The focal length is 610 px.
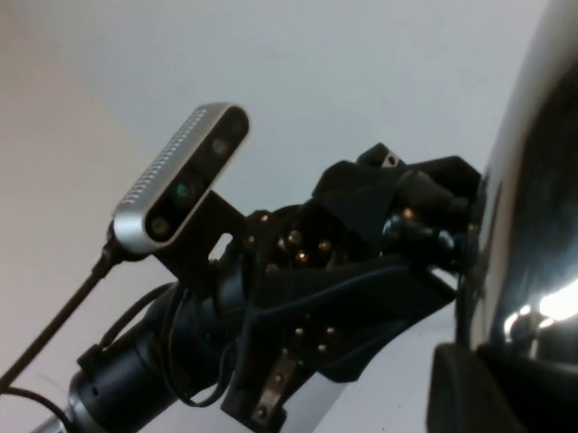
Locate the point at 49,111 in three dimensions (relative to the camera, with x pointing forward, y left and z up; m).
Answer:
(1.207, 0.471, 0.208)

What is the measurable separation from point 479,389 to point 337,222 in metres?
0.16

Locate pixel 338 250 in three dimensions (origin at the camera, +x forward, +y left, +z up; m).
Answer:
(0.257, -0.021, -0.014)

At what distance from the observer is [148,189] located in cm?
28.4

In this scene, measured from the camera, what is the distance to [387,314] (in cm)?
21.1

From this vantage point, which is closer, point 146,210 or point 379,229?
point 379,229

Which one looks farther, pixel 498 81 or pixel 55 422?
pixel 498 81

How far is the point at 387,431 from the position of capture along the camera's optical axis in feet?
3.43

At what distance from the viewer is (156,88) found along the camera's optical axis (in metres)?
1.18

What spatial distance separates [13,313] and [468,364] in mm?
1141

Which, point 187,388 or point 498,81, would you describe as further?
point 498,81

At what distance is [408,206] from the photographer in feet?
0.69

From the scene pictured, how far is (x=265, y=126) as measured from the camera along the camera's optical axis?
1065 mm

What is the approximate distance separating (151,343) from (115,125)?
993 mm

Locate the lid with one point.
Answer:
[554, 204]

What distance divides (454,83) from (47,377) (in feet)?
2.78

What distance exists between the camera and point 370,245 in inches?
9.06

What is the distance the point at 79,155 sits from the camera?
3.987 ft
